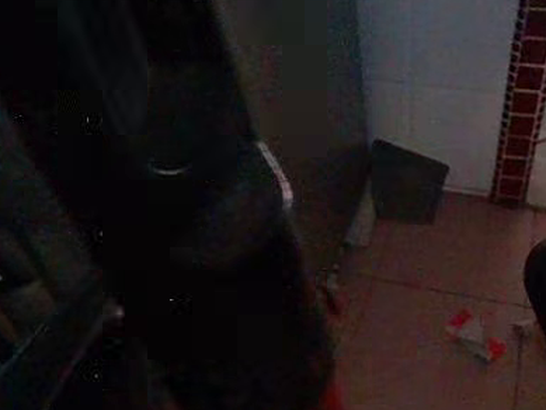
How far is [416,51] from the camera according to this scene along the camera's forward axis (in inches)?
41.89

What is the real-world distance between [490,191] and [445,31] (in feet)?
1.157

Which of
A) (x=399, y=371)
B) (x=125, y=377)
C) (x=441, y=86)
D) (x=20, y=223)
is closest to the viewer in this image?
(x=125, y=377)

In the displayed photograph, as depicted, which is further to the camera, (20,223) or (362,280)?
(362,280)

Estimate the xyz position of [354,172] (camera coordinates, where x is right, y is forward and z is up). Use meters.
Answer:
(0.153, 1.078, 0.061)

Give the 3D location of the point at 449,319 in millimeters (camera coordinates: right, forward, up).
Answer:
(309, 967, -201)

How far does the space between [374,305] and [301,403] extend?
3.178ft

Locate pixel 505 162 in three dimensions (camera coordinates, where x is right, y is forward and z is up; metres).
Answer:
(0.464, 1.110, 0.086)

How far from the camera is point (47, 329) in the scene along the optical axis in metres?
0.076

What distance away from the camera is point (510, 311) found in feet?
3.149

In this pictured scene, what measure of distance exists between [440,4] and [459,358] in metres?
0.609

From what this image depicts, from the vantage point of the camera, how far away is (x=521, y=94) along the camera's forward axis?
1.023 metres

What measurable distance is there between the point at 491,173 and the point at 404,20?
1.179ft

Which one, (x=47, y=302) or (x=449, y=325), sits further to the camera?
(x=449, y=325)

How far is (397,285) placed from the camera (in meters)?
1.044

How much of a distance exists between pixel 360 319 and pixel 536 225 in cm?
42.3

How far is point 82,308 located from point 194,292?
1.9 cm

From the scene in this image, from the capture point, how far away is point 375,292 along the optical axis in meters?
1.038

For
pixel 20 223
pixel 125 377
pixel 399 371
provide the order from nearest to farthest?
pixel 125 377
pixel 20 223
pixel 399 371

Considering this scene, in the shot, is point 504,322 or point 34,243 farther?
point 504,322

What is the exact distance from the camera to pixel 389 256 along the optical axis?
1.104 metres

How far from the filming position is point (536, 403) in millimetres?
829

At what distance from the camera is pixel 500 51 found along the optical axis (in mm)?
1002
